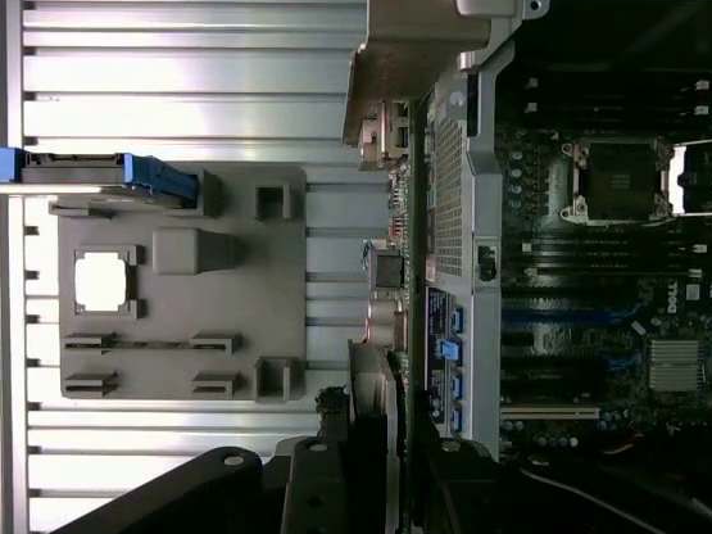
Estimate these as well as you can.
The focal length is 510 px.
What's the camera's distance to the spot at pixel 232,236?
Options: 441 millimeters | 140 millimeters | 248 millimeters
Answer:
441 millimeters
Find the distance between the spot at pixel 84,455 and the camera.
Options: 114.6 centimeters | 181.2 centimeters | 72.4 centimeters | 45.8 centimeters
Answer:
45.8 centimeters
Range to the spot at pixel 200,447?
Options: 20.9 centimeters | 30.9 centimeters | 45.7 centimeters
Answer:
45.7 centimeters
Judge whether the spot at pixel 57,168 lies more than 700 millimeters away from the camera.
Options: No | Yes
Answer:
No
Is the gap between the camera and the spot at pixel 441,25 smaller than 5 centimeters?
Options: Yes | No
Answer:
No
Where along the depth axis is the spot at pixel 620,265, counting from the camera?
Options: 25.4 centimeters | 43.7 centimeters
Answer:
43.7 centimeters
